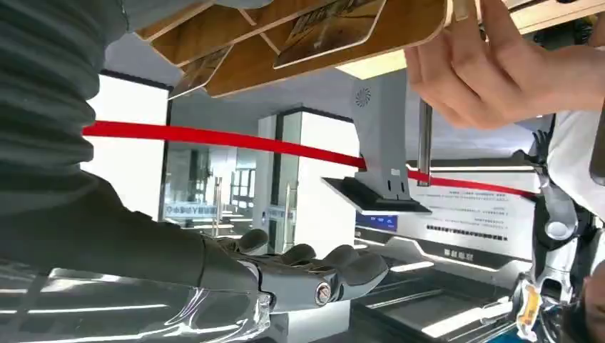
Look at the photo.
camera-to-point at 572,271 distance - 5.0 feet
the point at 542,149 or the point at 286,245 farther away - the point at 286,245
camera depth of the point at 540,317 - 5.6 feet
